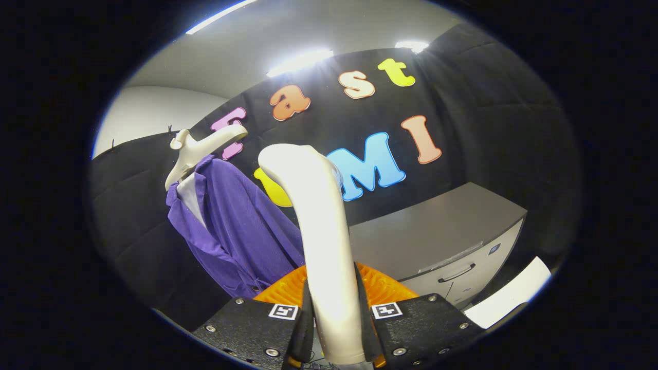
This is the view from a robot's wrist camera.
Given the spot at pixel 298,294 and the spot at pixel 287,208, return the one closer to the camera.
The spot at pixel 298,294.
Tell me whether the spot at pixel 372,190 is closer to the camera than the spot at pixel 204,213. Answer yes or no.
No.
Depth check: is the spot at pixel 291,242 in front of the spot at pixel 432,160 from the camera's point of view? Answer yes or no.
Yes.
Give the depth of the steamer handle at 321,241 relative to the camera. No need to be exact.
4 in.
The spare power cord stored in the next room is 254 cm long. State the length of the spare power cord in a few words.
254 cm
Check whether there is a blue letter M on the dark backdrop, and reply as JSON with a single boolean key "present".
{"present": true}
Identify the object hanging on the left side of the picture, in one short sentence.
It is a purple garment on a hanger.
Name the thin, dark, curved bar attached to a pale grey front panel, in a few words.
A cabinet handle
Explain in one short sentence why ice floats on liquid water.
Ice floats because it is less dense than liquid water.
